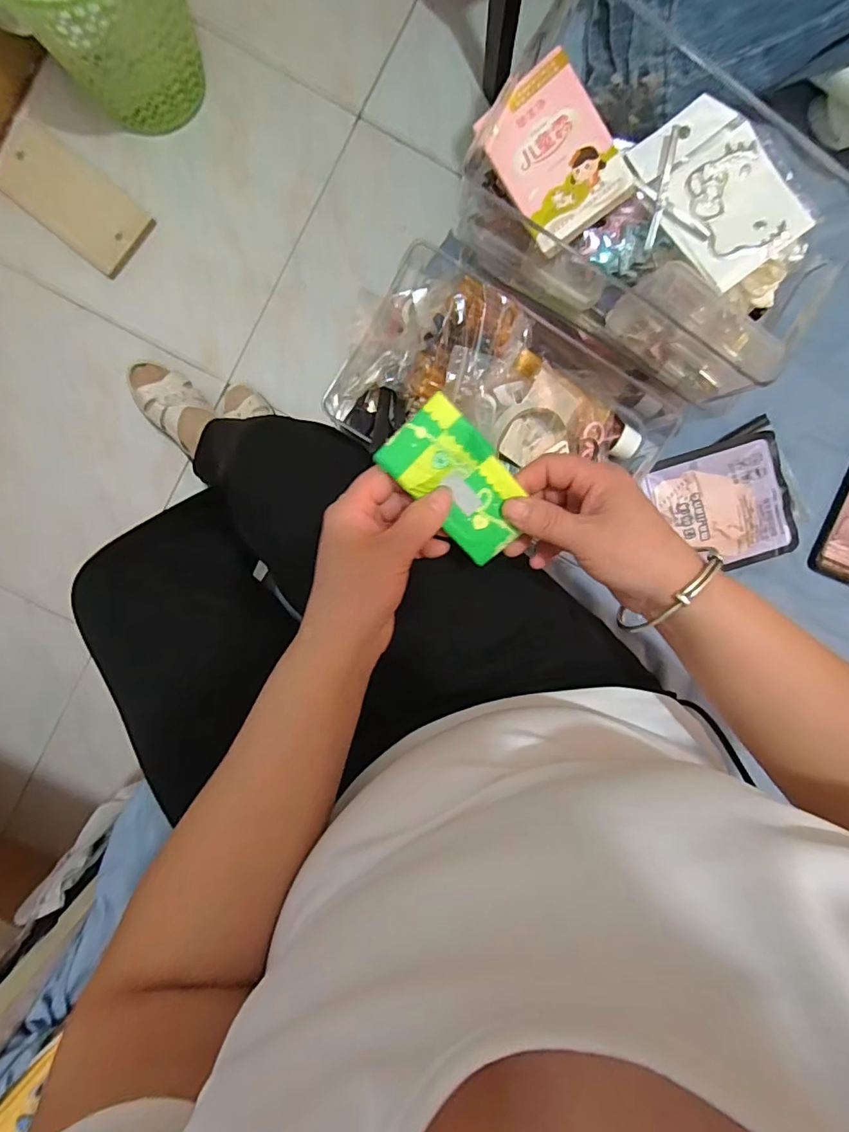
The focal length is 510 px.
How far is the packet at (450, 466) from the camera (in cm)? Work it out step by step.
Endpoints: (404, 423), (518, 538)
Real span ≈ 9.9 cm
Apparent span = √((518 − 404)² + (538 − 423)²) = 162 px
Distance from the camera = focal length × real span ÷ apparent span = 510 × 9.9 ÷ 162 = 31.2 cm
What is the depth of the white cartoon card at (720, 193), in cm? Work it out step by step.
Endpoints: (670, 120), (776, 259)
Real span ≈ 11.4 cm
Apparent span = √((776 − 670)² + (259 − 120)²) = 175 px
Distance from the camera = focal length × real span ÷ apparent span = 510 × 11.4 ÷ 175 = 33.2 cm
